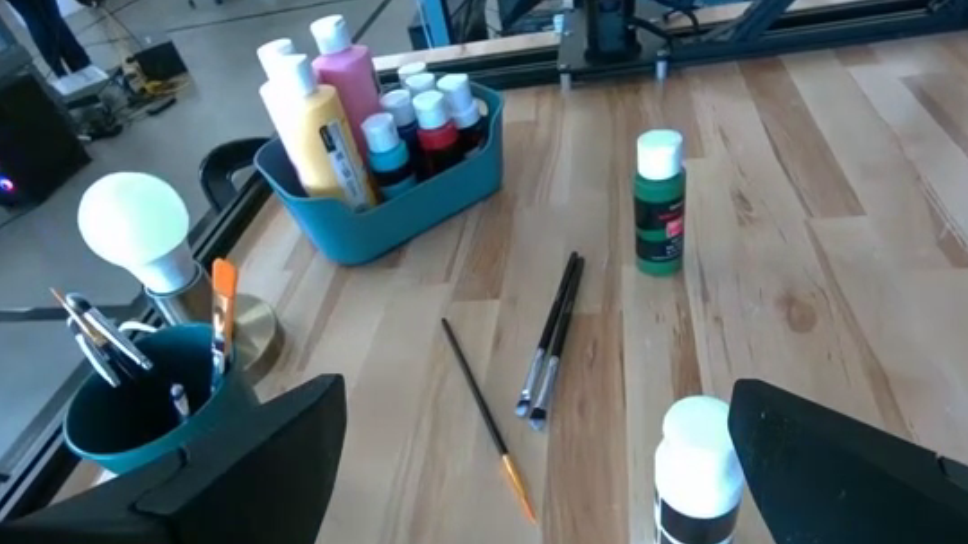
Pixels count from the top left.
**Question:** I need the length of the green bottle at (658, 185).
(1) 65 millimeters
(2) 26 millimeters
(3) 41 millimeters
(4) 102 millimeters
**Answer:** 4

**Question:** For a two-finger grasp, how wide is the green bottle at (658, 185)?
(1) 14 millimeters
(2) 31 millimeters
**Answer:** 2

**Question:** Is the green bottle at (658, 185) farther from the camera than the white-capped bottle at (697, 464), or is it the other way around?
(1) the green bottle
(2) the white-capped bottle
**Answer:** 1

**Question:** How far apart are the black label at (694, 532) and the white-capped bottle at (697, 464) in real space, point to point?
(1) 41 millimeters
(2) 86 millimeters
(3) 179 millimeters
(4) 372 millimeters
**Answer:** 1

